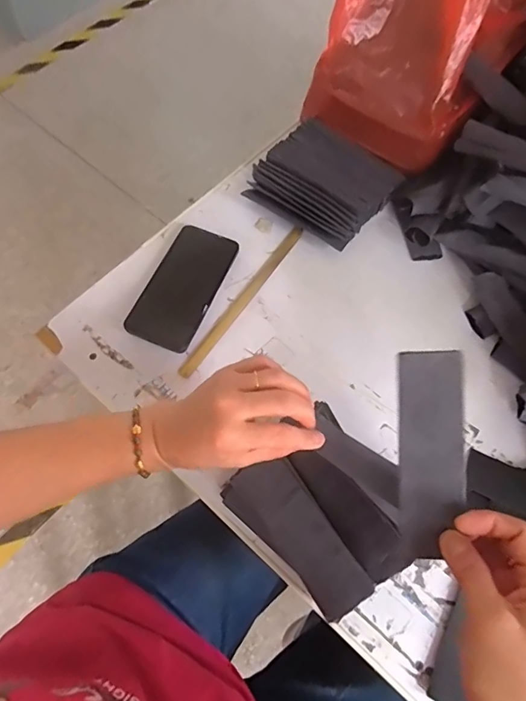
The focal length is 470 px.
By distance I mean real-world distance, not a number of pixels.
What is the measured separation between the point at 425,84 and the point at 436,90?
0.71 inches

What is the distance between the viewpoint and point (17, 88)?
73.45 inches

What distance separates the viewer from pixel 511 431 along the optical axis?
20.25 inches

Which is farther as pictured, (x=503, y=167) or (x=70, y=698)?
(x=503, y=167)

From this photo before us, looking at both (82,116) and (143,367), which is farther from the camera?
(82,116)

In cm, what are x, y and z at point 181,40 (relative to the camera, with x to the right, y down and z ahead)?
(-35.2, -134.7, 203.3)

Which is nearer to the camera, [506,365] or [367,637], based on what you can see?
[367,637]

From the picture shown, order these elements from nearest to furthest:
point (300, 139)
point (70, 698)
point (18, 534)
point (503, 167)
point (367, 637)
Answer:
point (70, 698), point (367, 637), point (503, 167), point (300, 139), point (18, 534)

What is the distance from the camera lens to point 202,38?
211.0cm

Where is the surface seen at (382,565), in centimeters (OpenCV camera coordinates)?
(10.5, 19.0, 41.4)

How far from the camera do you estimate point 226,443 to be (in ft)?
1.125

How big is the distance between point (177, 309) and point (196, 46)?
6.689 feet

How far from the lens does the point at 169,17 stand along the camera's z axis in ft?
6.666

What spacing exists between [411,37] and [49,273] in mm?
1252

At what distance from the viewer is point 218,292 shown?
0.570 metres

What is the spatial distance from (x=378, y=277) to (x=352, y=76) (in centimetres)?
24.5

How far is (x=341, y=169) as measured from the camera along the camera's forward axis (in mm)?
623

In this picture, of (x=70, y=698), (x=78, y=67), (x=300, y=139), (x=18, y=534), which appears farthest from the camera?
(x=78, y=67)

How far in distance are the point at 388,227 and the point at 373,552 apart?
40.3 cm

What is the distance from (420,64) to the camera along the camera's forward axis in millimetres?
533

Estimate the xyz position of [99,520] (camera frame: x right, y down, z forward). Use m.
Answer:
(-0.421, 0.437, 1.205)

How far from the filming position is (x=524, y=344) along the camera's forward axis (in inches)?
21.38

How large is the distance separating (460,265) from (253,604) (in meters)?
0.491
